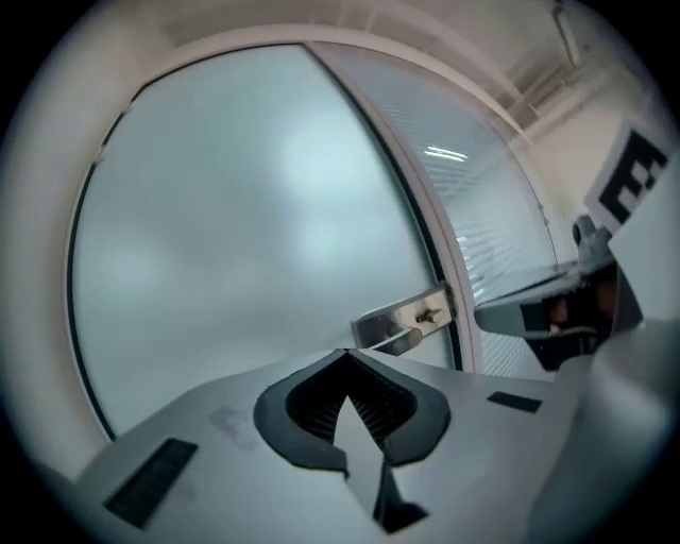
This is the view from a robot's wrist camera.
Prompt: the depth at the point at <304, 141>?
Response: 10.4 in.

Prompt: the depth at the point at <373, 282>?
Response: 9.8 in.

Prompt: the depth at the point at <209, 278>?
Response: 7.5 in.

